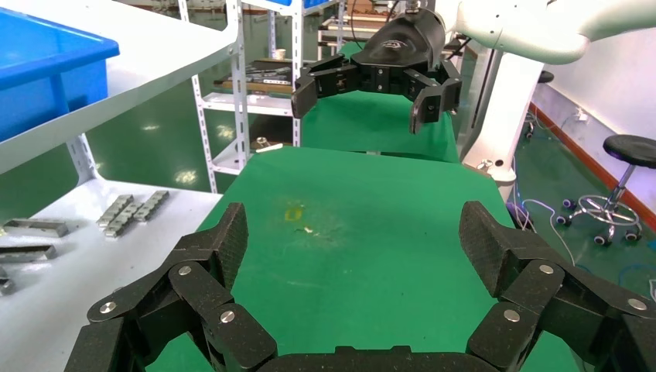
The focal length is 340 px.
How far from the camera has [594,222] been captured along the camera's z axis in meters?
2.096

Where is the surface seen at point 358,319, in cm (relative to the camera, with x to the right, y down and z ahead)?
(4.2, 18.1, 47.0)

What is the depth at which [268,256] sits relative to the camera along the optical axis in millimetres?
560

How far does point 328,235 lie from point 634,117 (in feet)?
8.945

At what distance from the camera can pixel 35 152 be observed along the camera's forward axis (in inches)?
13.22

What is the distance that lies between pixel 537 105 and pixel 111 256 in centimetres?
388.0

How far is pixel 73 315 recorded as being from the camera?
55.4cm

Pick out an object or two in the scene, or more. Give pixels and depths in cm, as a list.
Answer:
- bare cloth [363,232]: 61.9 cm

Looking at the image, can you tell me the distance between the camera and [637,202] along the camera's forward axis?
85.24 inches

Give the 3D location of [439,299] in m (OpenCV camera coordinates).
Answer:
(0.166, 0.164, 0.505)

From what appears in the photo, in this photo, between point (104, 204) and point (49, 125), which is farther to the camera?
point (104, 204)

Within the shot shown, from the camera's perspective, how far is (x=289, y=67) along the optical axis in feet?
5.742

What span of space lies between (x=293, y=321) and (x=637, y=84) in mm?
2971

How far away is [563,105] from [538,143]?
1.378ft

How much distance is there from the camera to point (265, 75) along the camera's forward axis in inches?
63.70

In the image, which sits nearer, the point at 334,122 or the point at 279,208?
the point at 279,208

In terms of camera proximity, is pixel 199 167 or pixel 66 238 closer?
pixel 66 238

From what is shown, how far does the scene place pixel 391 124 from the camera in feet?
4.510
